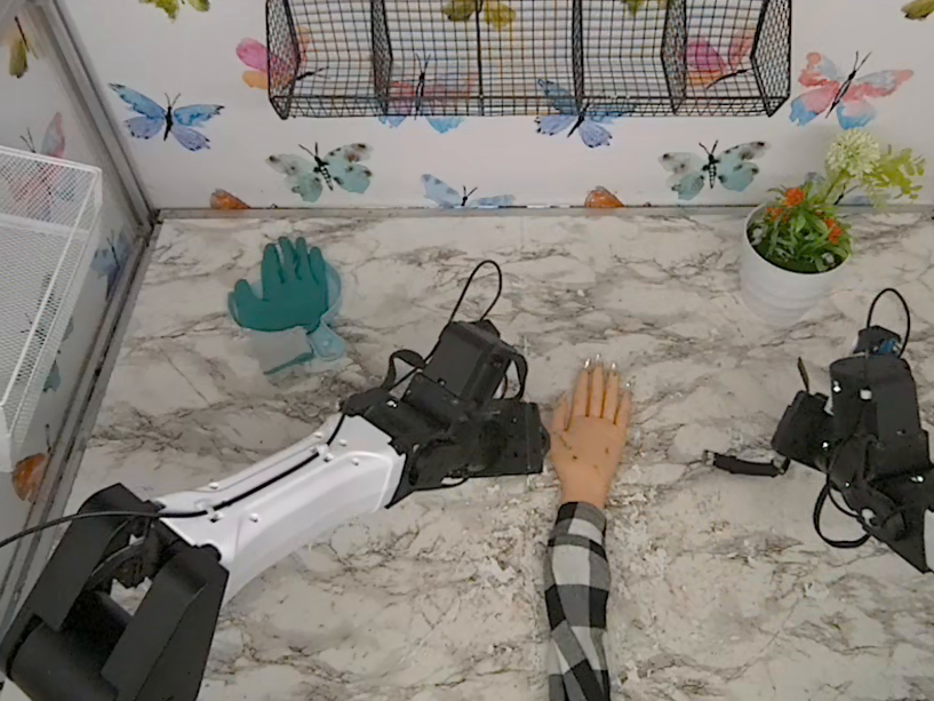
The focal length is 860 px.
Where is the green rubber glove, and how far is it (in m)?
(302, 287), 1.141 m
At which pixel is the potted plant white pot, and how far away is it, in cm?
(798, 238), 99.8 cm
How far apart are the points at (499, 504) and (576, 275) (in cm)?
35.1
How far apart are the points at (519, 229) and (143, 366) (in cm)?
52.6
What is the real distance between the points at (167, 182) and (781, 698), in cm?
101.6
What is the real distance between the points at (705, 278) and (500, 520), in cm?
44.5
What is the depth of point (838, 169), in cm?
104.5
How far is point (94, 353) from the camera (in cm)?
114.5
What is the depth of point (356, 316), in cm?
112.9
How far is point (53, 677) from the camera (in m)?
0.46
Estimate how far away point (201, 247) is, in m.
1.20
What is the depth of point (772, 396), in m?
1.05
